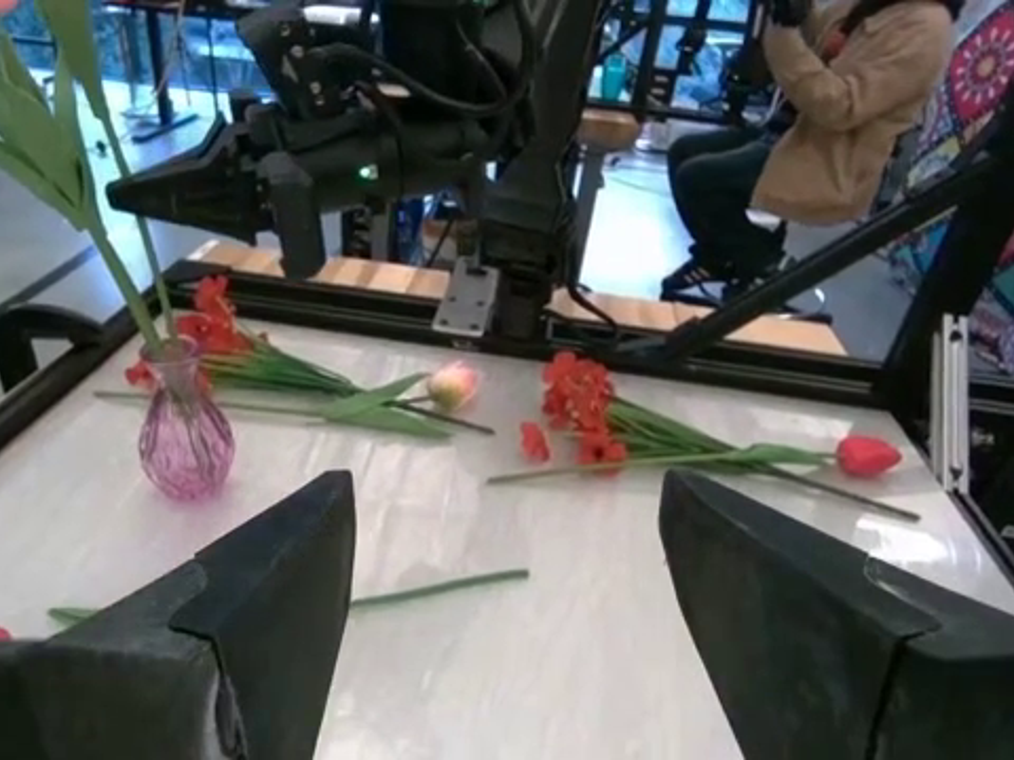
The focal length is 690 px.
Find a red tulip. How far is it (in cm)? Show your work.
Pixel: (869, 457)
Edge pixels: (837, 457), (900, 457)
Size in pixels = 900 - 837 = 63 px
Real size ≈ 4.9 cm
Depth = focal length · real size / size in pixels = 690 · 4.9 / 63 = 53.7 cm
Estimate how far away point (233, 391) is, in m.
0.578
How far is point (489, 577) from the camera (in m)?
0.431
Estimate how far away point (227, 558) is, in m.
0.075
